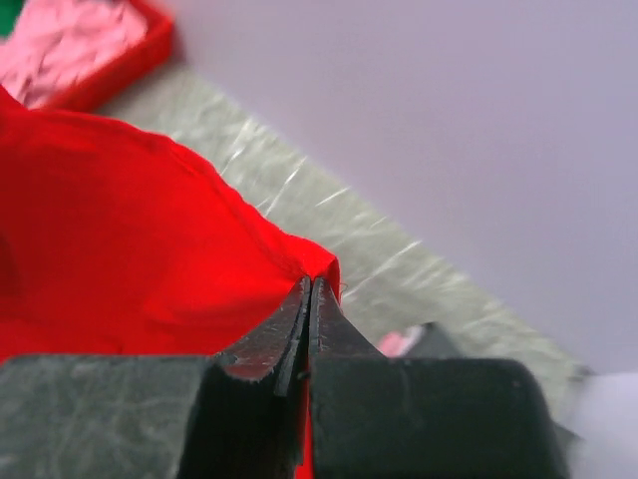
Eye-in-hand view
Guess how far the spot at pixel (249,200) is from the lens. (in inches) 25.2
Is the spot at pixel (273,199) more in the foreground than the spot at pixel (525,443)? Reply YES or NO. NO
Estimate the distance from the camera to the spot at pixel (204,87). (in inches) 27.9
